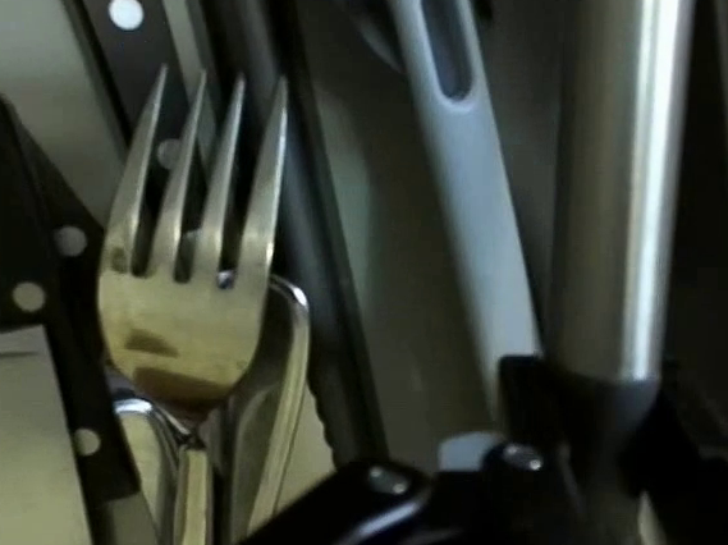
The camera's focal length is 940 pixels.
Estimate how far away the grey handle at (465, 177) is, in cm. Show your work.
Real size ≈ 1.7 cm
Edges: (436, 184), (506, 168)
Apparent size = √((506 − 436)² + (184 − 168)²) = 72 px
Depth = focal length × real size / apparent size = 940 × 1.7 / 72 = 22.2 cm
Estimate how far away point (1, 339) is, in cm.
21.6
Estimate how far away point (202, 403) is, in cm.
23.3
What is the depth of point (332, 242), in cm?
25.8
